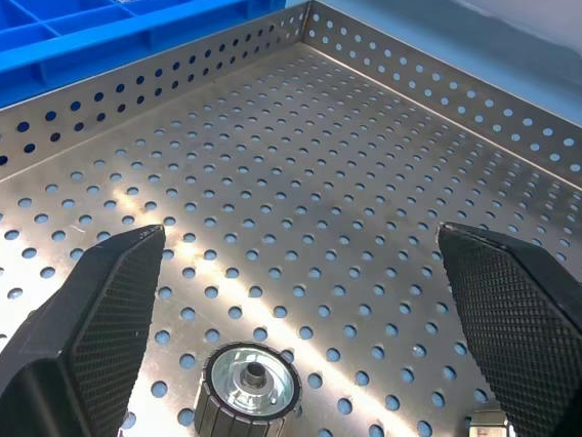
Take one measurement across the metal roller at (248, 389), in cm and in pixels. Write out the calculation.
Actual size ≈ 3.7 cm
Edge pixels: (199, 389), (301, 389)
Size in pixels = 301 − 199 = 102 px
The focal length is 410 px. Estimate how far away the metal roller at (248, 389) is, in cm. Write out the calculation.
Distance = focal length × actual size ÷ size in pixels = 410 × 3.7 ÷ 102 = 14.9 cm
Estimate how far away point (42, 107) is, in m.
0.228
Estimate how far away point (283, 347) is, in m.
0.191
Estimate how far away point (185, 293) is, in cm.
20.1
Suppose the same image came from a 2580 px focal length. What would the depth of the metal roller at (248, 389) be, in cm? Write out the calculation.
Distance = focal length × actual size ÷ size in pixels = 2580 × 3.7 ÷ 102 = 93.6 cm
